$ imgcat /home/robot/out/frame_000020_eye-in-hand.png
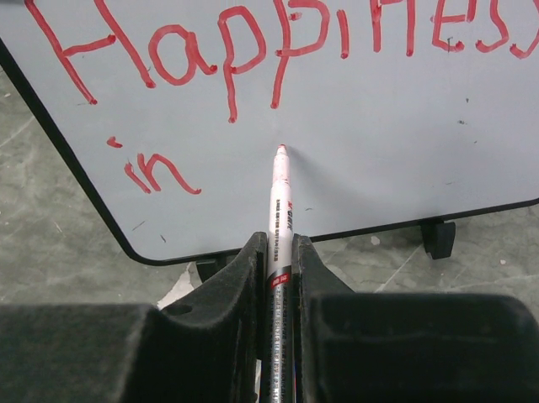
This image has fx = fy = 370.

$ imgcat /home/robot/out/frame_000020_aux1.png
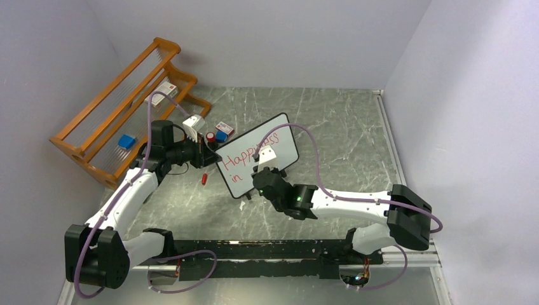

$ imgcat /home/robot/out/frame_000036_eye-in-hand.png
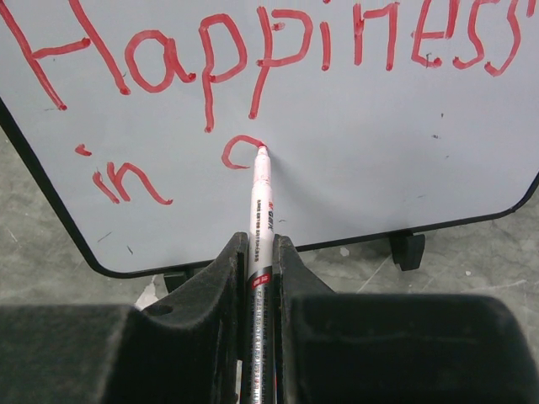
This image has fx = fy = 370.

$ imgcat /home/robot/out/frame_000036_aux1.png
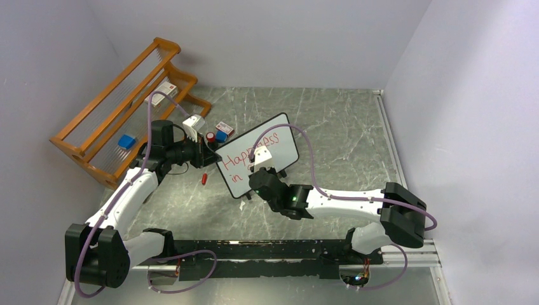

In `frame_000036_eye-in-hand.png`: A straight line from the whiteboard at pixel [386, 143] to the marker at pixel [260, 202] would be 8.5cm long.
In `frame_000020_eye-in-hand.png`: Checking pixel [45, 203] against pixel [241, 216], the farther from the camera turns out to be pixel [45, 203].
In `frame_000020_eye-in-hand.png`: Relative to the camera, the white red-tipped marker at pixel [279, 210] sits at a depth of 15.3cm.
